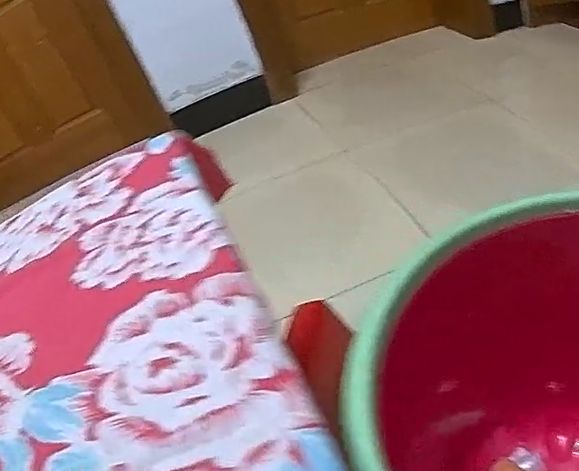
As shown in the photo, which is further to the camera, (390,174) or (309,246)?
(390,174)

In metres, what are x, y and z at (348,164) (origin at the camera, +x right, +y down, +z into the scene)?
(0.160, -0.196, 1.362)

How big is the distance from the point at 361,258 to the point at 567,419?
70.1 centimetres

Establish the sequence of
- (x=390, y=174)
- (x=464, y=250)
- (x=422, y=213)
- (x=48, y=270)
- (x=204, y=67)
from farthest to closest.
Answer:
(x=204, y=67) > (x=390, y=174) > (x=422, y=213) > (x=48, y=270) > (x=464, y=250)

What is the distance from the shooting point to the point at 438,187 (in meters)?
1.182

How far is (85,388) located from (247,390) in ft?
0.280

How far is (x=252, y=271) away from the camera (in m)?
1.131

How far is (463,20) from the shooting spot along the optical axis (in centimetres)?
189.7

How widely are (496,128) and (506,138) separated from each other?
0.065m

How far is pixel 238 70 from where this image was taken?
1.696 meters

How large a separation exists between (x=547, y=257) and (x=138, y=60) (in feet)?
5.070

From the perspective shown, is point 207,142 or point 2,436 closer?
point 2,436

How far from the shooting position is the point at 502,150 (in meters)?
1.239

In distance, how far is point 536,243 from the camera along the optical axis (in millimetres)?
281

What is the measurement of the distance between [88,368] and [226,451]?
0.097 m

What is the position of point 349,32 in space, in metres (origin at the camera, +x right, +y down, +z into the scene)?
(0.256, -0.840, 1.953)

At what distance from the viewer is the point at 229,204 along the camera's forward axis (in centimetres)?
137.1

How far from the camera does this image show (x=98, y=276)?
0.946 feet

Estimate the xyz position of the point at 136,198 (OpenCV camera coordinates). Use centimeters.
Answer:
(-10.8, -2.9, 34.9)

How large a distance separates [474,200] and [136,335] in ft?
3.347

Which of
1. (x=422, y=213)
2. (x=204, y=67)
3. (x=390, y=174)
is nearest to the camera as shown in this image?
(x=422, y=213)

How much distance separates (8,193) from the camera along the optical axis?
1.868 m
